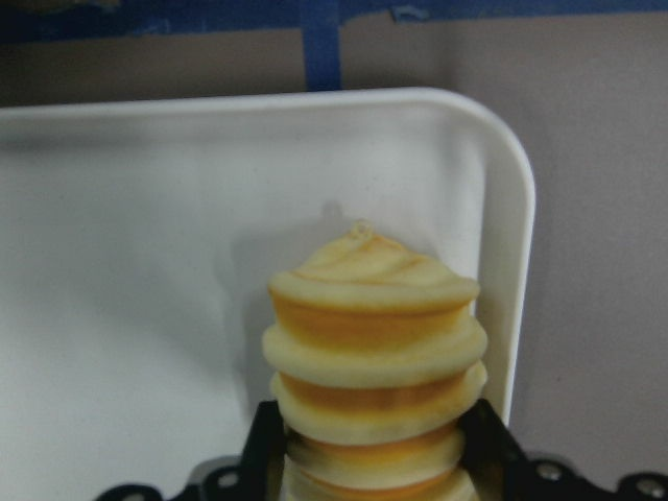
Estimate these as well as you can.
- From this vantage point, how far off is the spot at (552, 341)? I need it in inches. Answer in JSON.
- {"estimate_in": 7}
- Less than 3.1 in from the camera: is that where the spot at (208, 425) is? Answer in JSON.
- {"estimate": false}
- Distance of the spot at (126, 310) from the lens? I need it in inches. Answer in JSON.
- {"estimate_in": 6}
- Roughly how much farther back than the spot at (602, 146) is the spot at (588, 315)? I need it in inches. Answer in JSON.
- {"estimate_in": 1}
- Give me the range from the camera to the spot at (642, 16). I need it in inches. Answer in JSON.
- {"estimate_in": 5}
- Need depth of the spot at (436, 22) from the camera. I need it in inches. Answer in JSON.
- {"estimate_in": 5}
- What is the distance between the spot at (602, 146) and the spot at (126, 310), measured point to point? I need it in inches. Answer in JSON.
- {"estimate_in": 6}
